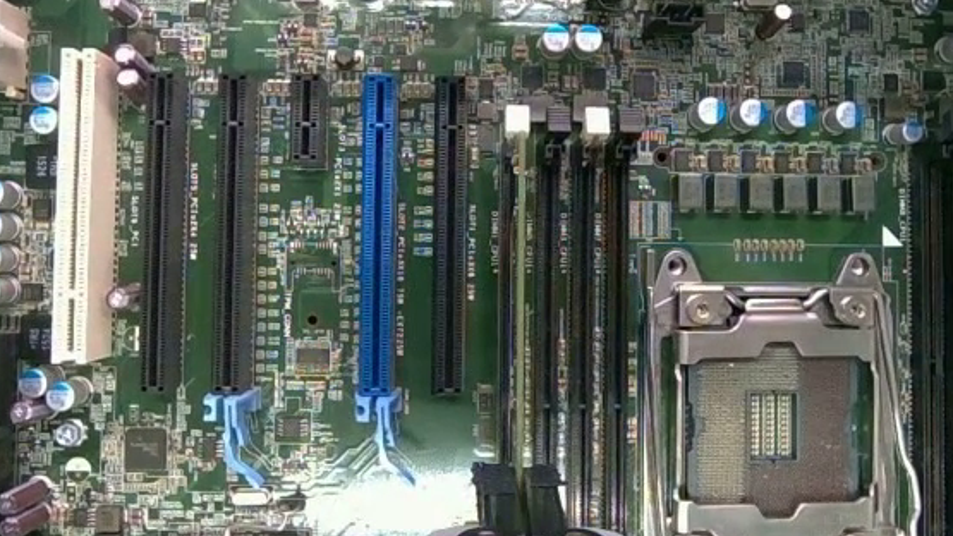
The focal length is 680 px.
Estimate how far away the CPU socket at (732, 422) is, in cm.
20.3
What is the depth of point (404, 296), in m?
0.20
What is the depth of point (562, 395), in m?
0.20
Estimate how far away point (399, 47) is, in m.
0.20
